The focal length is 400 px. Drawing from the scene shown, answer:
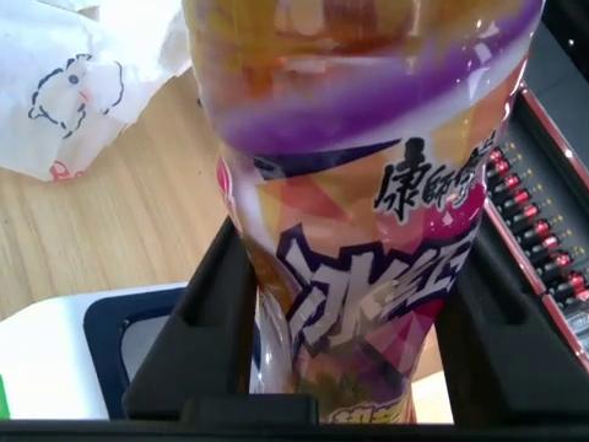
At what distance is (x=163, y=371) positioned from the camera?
0.229ft

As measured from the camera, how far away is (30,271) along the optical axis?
7.34 inches

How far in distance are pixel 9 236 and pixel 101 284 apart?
48 mm

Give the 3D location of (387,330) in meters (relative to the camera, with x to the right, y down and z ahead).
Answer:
(0.021, 0.024, 0.087)

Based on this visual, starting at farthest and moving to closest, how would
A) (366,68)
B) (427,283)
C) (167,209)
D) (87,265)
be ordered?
(167,209), (87,265), (427,283), (366,68)

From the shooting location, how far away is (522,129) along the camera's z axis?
173.3cm

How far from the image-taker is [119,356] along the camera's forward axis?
127mm

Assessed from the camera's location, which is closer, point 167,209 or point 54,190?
point 54,190

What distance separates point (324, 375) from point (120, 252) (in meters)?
0.183

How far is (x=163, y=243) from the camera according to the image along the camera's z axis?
10.94 inches

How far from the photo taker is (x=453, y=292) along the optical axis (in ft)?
0.290

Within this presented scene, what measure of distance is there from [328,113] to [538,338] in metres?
0.058

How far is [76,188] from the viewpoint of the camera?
239 mm

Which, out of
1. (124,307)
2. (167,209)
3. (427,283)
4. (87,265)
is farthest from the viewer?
(167,209)

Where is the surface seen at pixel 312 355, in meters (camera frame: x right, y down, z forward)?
(0.004, 0.031, 0.091)

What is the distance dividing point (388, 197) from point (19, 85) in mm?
181

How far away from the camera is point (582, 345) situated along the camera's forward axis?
57.42 inches

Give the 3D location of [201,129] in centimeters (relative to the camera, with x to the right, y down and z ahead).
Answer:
(-9.9, -9.8, 43.3)

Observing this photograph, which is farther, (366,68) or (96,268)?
(96,268)

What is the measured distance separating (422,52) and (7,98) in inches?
7.33

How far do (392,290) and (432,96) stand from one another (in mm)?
39

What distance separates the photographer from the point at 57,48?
0.188m

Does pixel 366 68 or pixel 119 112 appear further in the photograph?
pixel 119 112
